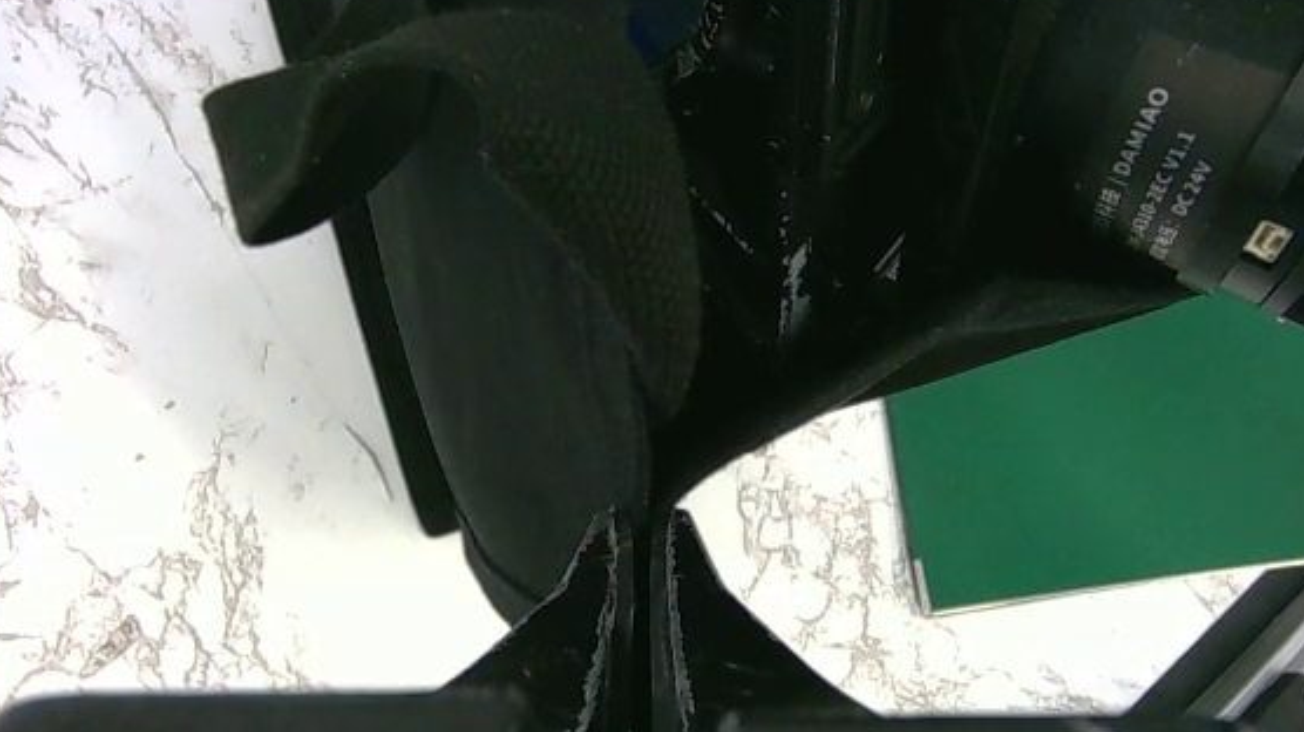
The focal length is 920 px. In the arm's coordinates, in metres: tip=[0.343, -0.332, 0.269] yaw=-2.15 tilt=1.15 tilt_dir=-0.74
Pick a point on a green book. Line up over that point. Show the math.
Green book: pixel (1197, 437)
Where the gripper would land: (451, 601)
Error right in the picture ≈ 0.373 m
Error up in the picture ≈ 0.084 m
Picture right, in the arm's axes = (cos(yaw), sin(yaw)) = (cos(-2.15), sin(-2.15)) = (-0.547, -0.837)
Picture up, in the arm's axes = (-sin(yaw), cos(yaw)) = (0.837, -0.547)
Move = error right × picture right + error up × picture up = 0.373 × (-0.547, -0.837) + 0.084 × (0.837, -0.547) = (-0.134, -0.358) m
Target = tip + move = (0.343, -0.332) + (-0.134, -0.358) = (0.209, -0.690) m
Distance to move = √((-0.134)² + (-0.358)²) = 0.382 m
Lined up to begin with (within 0.02 m)? 0.382 ≥ 0.02, so no
